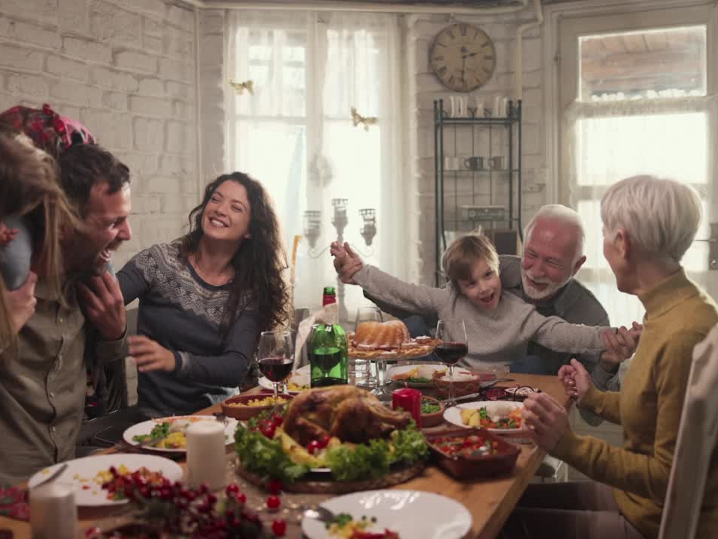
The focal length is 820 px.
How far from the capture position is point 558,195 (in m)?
4.64

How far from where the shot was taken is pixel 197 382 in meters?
2.48

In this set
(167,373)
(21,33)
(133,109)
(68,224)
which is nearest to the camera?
(68,224)

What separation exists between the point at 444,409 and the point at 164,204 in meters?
2.70

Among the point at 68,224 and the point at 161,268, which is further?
the point at 161,268

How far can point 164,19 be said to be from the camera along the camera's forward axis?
431cm

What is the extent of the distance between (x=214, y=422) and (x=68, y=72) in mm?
2708

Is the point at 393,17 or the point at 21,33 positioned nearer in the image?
the point at 21,33

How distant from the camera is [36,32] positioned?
3.50 metres

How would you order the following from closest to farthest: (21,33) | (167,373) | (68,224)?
1. (68,224)
2. (167,373)
3. (21,33)

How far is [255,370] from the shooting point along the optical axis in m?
2.78

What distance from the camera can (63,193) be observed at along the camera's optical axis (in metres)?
1.73

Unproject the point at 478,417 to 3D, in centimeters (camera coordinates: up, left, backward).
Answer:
(-34, -27, -188)

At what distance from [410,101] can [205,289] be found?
2.43 m

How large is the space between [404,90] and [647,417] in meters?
3.32

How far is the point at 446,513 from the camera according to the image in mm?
1284

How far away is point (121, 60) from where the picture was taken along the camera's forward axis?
13.2 ft

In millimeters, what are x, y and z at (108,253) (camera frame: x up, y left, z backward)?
(41, 635, -2079)

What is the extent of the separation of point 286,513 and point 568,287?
6.00 ft

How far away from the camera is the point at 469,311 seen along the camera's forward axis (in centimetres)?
282

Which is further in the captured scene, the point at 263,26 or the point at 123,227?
the point at 263,26

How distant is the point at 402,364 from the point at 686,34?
290 centimetres

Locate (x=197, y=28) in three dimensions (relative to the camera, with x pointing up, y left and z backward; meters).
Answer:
(1.33, 0.89, -4.52)
